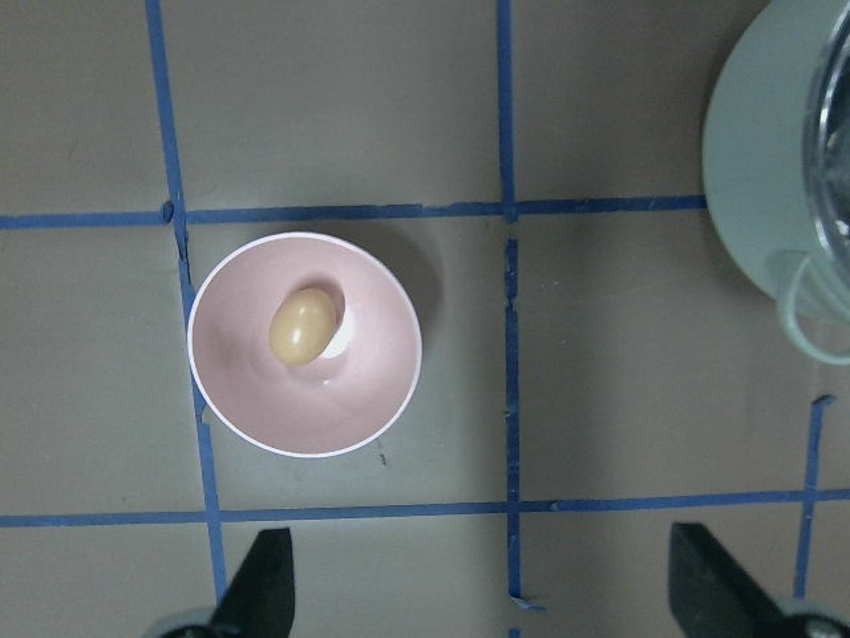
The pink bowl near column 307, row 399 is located 0.309 meters from the end effector's fingertips.
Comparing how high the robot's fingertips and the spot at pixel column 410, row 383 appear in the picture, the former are lower.
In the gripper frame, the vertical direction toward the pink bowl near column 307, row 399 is down.
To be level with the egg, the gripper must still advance 0.263 meters.
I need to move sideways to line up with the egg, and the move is 0.100 meters left.
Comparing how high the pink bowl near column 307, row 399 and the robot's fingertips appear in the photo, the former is higher.
